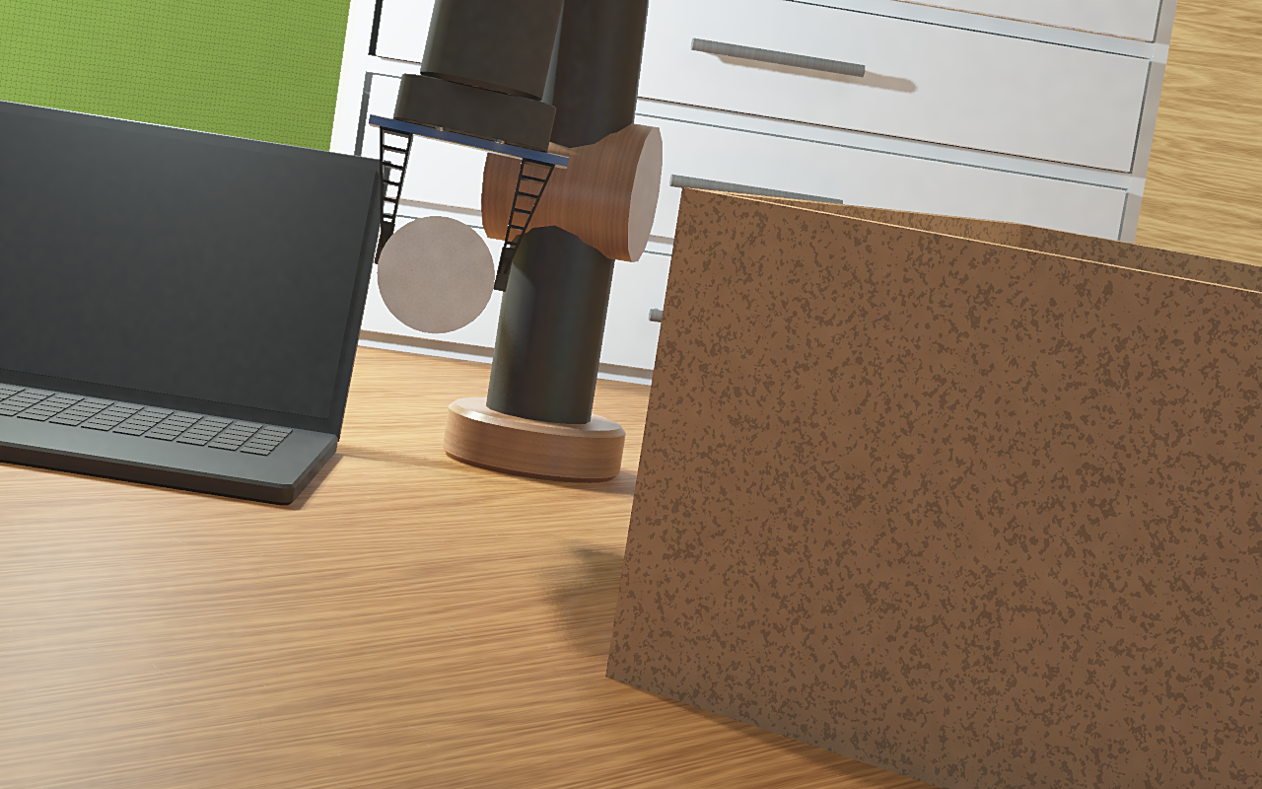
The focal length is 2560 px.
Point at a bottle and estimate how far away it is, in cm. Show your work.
Position in the image: (436, 274)
Edges: (409, 327), (462, 222)
Size in pixels = √((462 - 409)² + (327 - 222)²) = 118 px
Physical size ≈ 6.0 cm
Distance = focal length × physical size / size in pixels = 2560 × 6.0 / 118 = 130.2 cm
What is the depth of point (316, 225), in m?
1.684
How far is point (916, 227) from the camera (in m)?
1.252
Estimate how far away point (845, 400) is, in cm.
106.4
